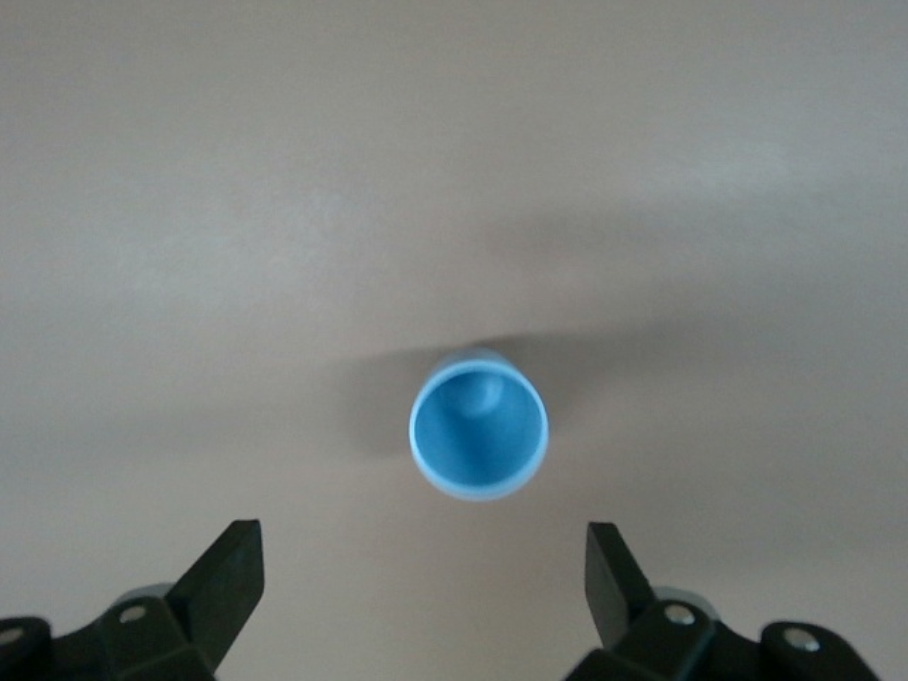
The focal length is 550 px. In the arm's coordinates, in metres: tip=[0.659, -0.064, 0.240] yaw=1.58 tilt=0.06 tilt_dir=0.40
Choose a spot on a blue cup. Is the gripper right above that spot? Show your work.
Blue cup: at (477, 417)
Spot straight below the gripper: (436, 385)
Offset right in the image: about 0.030 m
Offset up in the image: about -0.024 m
Image right, in the arm's axes = (cos(yaw), sin(yaw)) = (cos(1.58), sin(1.58)) = (-0.009, 1.000)
Image up, in the arm's axes = (-sin(yaw), cos(yaw)) = (-1.000, -0.009)
Move = offset right * image right + offset up * image up = 0.030 * (-0.009, 1.000) + (-0.024) * (-1.000, -0.009) = (0.024, 0.030) m
New position = tip + move = (0.659, -0.064) + (0.024, 0.030) = (0.683, -0.034) m
Distance to move = sqrt(0.024^2 + 0.030^2) = 0.038 m
Lined up (within 0.02 m)? 0.038 >= 0.02, so no
